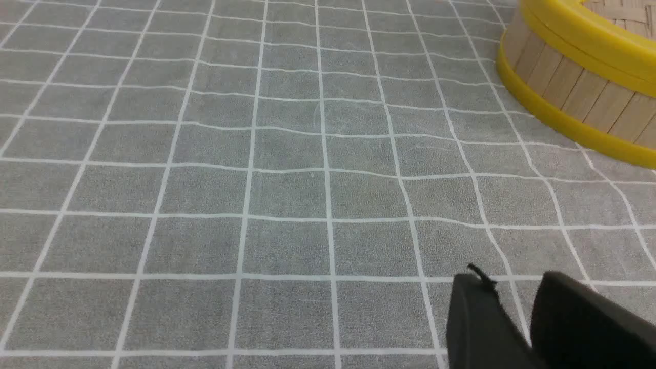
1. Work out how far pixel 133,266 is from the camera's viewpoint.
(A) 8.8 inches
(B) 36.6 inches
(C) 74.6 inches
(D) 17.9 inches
A
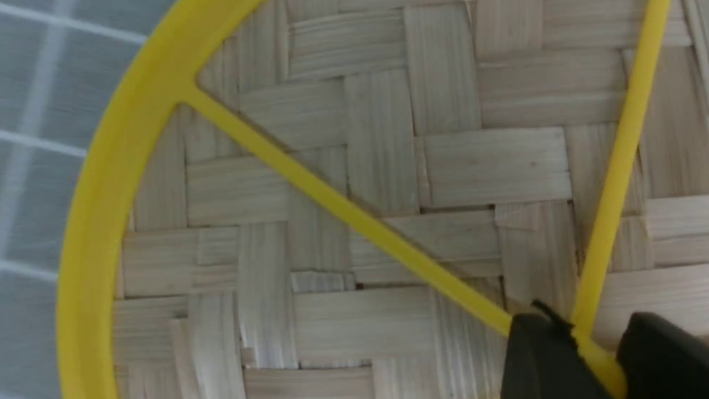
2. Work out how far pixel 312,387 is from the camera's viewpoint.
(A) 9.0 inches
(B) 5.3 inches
B
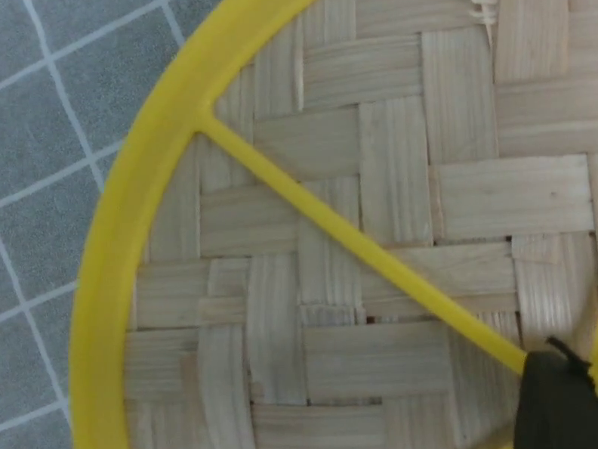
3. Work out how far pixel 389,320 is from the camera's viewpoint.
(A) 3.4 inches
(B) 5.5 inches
B
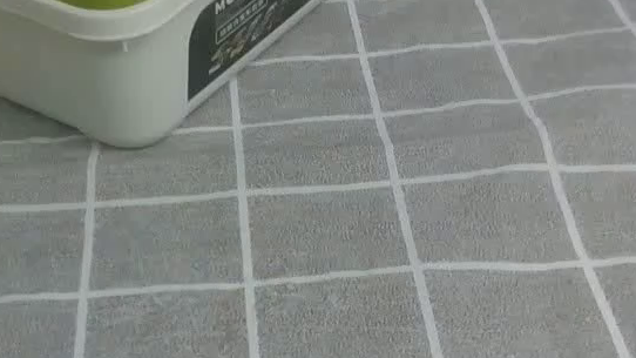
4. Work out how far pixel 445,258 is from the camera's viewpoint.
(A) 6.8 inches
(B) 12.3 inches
B
